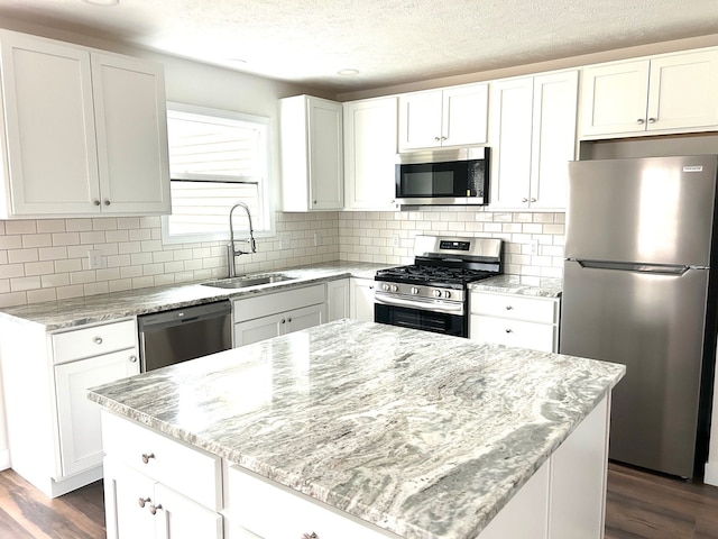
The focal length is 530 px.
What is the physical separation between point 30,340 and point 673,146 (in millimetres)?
3902

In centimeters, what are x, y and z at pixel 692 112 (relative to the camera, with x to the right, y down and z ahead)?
(190, -89, 303)

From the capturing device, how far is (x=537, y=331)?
3.40m

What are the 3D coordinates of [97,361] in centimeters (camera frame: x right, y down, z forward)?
(-138, 48, 280)

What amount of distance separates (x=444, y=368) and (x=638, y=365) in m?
1.68

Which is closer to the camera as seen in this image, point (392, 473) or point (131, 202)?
point (392, 473)

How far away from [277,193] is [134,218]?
1.30m

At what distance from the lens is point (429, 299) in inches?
150

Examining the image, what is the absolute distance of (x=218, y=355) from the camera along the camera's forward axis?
6.69ft

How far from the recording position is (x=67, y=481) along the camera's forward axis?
284 centimetres

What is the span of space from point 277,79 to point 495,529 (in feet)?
13.1

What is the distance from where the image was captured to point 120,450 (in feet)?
5.45

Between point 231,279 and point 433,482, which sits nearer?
point 433,482

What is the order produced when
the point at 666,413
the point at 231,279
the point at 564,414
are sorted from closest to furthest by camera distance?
the point at 564,414 < the point at 666,413 < the point at 231,279

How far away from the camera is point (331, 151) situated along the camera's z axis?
451 centimetres

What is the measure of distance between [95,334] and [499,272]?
283 centimetres

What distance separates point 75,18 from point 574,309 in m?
3.24

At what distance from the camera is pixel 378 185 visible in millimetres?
4438

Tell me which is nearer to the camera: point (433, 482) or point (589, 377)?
point (433, 482)

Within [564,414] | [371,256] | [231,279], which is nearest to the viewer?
[564,414]

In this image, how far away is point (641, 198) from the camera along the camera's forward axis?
2840mm

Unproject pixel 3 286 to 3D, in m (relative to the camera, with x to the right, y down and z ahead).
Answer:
(-1.98, 0.10, 2.97)

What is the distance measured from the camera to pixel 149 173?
3293mm
